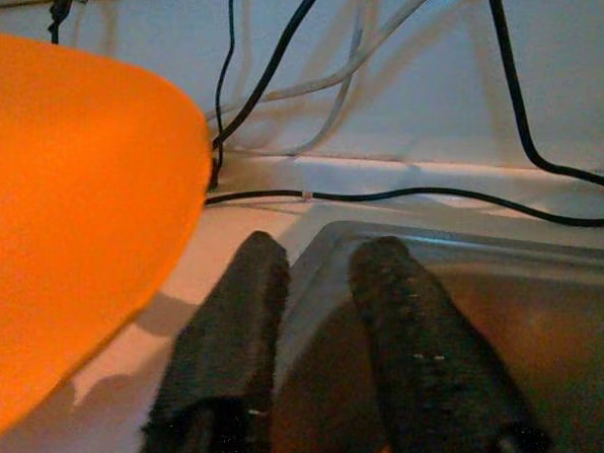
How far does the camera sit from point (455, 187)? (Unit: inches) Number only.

13.5

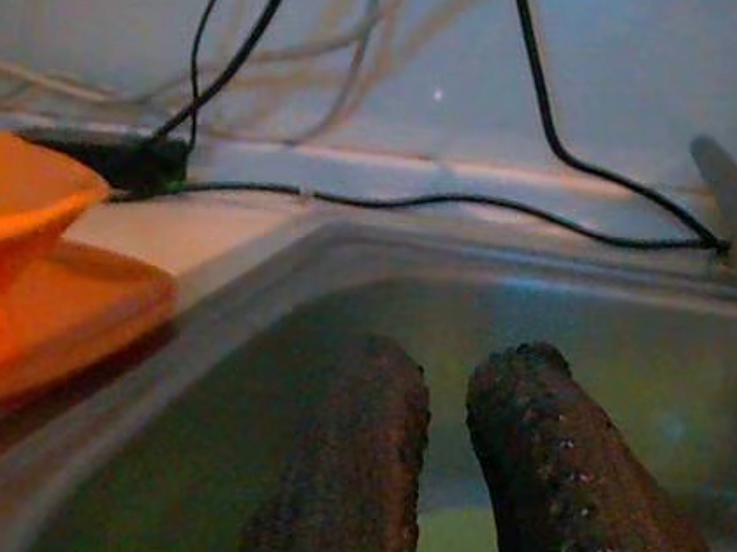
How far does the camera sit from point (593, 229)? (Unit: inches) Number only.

17.8

